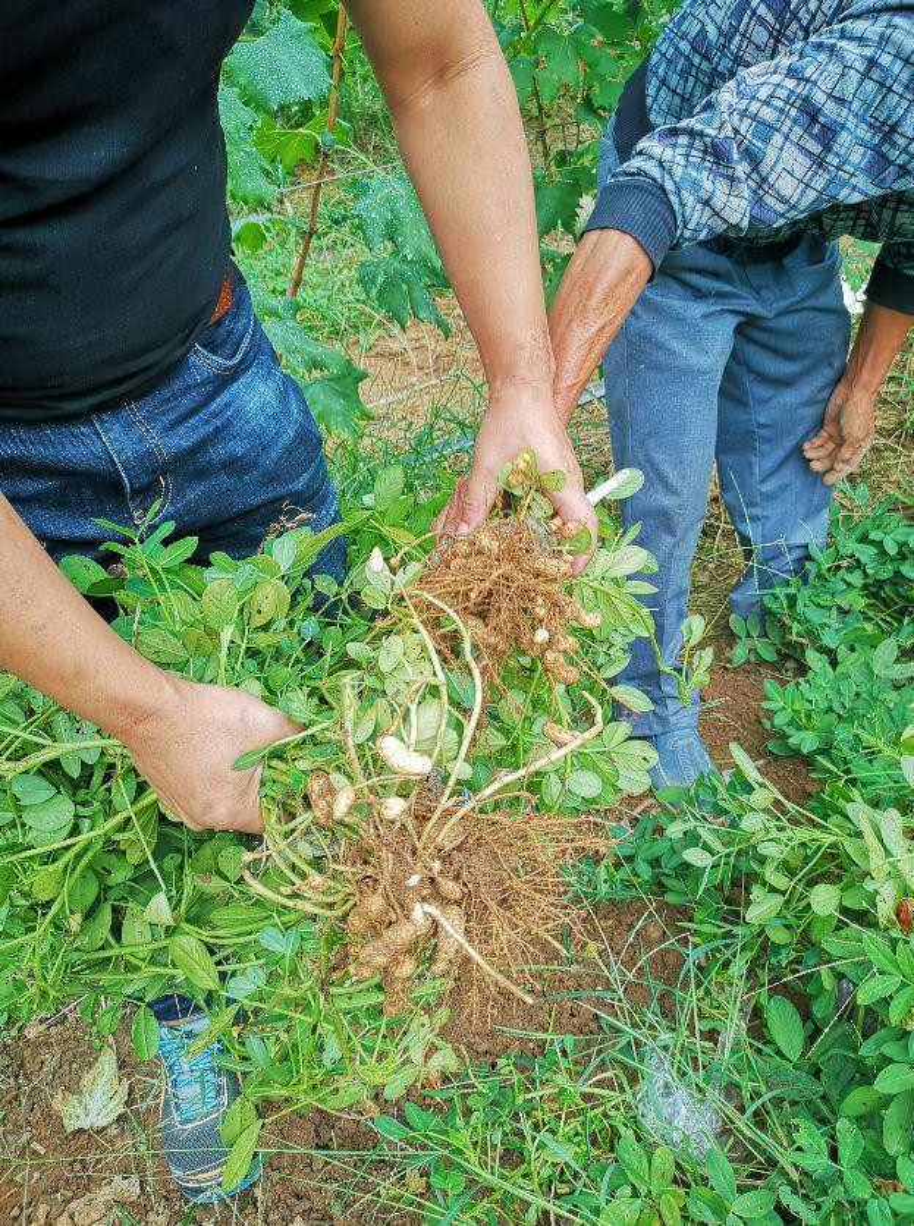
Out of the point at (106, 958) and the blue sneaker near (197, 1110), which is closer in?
The point at (106, 958)
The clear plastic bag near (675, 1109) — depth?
1.56 metres
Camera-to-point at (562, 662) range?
1.21 metres
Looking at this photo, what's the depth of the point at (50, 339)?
1.22 metres
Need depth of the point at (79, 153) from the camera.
1.15 metres
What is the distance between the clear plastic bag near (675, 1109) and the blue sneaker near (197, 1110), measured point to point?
0.55 metres
